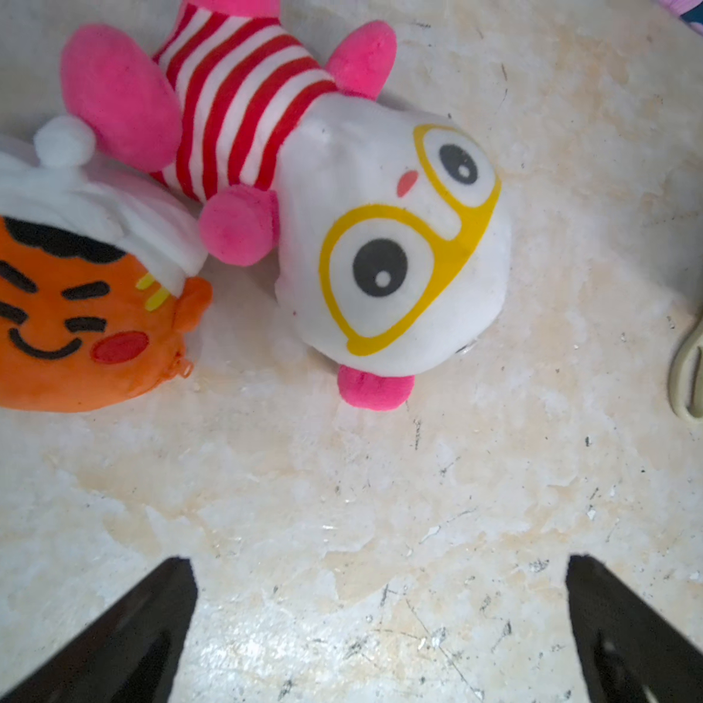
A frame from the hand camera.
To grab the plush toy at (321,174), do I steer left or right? left
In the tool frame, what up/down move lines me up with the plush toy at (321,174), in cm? 7.8 cm up
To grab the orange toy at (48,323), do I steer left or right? left
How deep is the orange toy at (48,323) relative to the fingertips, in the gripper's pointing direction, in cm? about 6.2 cm
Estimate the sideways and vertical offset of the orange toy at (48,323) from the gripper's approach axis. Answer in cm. 11.6 cm to the left / 3.6 cm up
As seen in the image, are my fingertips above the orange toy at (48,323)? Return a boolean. false
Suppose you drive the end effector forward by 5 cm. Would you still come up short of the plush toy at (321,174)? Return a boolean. true
